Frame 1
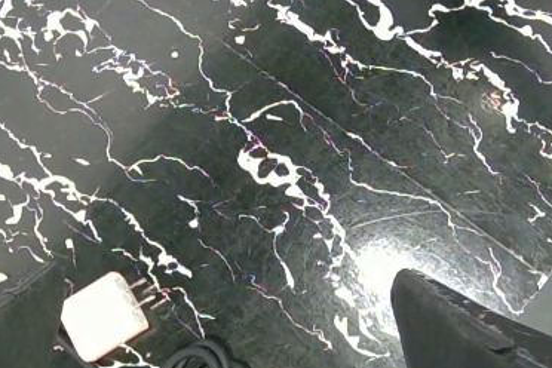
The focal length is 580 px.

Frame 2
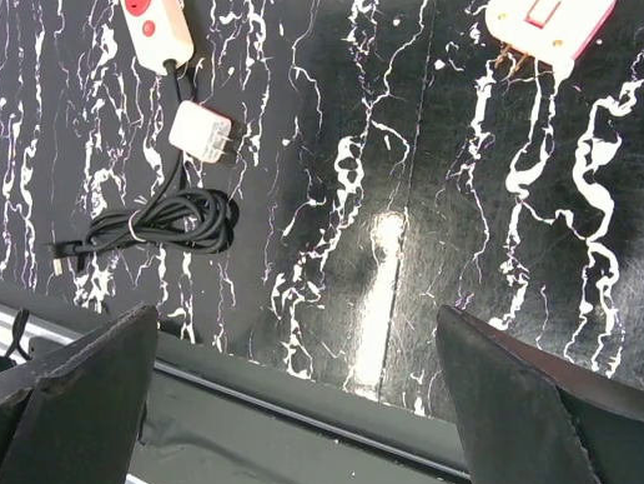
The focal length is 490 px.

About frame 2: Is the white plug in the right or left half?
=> left
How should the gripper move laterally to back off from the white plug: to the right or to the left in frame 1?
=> right
